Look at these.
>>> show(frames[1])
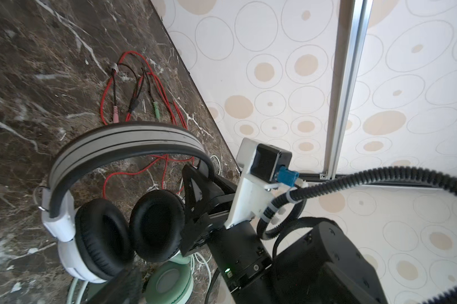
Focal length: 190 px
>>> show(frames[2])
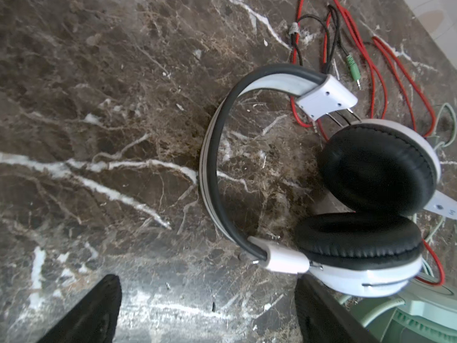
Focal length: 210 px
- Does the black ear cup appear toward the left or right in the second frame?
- Right.
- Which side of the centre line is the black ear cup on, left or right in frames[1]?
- Left.
